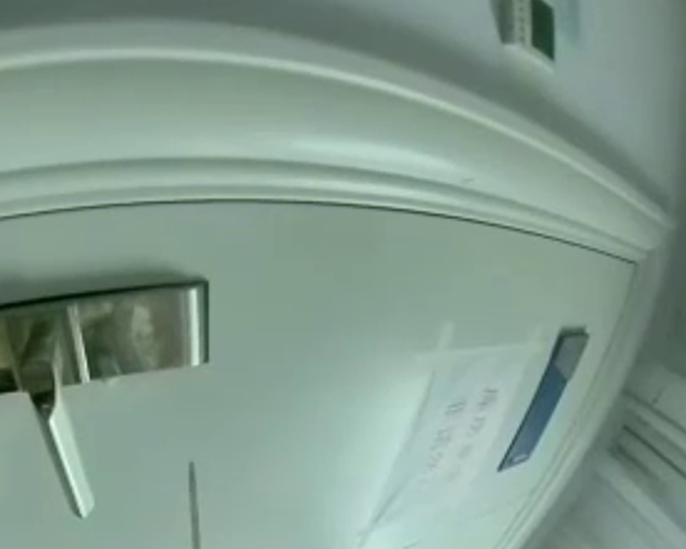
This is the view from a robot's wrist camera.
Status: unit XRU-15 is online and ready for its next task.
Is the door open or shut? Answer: Shut
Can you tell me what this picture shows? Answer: It is a tilted close-up of a pale door with a shiny metal lever handle, a sheet of paper with writing on it and a blue sign, set in a moulded frame.
Checking: how far is the surface at 299,378 from my camera right now, in cm? Answer: 36.1 centimeters
Please compute the straight-line distance between the surface at 237,135 and the surface at 227,500. Give it in cm. Answer: 35.7 centimeters
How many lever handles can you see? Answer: One
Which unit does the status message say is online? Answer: XRU-15
Which of the two, the surface at 304,122 or the plate located at 1,341, is further from the camera? Answer: the surface at 304,122
